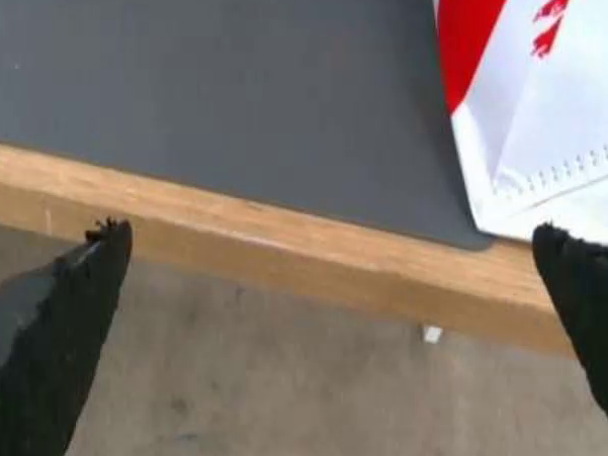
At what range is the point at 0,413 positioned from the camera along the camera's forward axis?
72mm

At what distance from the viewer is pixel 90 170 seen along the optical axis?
0.757ft

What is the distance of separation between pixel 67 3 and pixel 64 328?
0.271 metres

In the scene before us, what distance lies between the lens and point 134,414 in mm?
999

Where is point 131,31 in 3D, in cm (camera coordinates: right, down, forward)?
(-10.6, -9.0, 30.0)

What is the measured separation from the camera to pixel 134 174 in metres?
0.234

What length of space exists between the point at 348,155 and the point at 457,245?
6.7 centimetres

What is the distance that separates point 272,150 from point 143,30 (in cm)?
11.2

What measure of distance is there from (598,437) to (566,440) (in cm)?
8.9

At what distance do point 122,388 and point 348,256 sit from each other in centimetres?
92.2

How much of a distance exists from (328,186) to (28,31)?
189 millimetres

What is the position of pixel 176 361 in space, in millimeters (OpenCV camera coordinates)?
(-284, 223, 1082)

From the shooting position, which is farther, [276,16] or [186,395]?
[186,395]

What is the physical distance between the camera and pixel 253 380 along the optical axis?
109.2 centimetres

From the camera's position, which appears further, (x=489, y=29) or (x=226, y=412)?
(x=226, y=412)

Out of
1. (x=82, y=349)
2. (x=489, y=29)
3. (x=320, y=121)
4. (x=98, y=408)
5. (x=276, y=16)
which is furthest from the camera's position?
(x=98, y=408)

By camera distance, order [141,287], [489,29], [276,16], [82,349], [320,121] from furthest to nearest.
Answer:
[141,287], [276,16], [320,121], [489,29], [82,349]

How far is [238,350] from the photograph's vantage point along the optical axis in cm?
112.8

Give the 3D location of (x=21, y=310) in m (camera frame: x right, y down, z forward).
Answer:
(-0.049, 0.011, 0.083)

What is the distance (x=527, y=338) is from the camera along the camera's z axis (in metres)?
0.245

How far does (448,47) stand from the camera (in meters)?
0.252

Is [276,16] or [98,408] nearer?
[276,16]

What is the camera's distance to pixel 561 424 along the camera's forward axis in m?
1.177
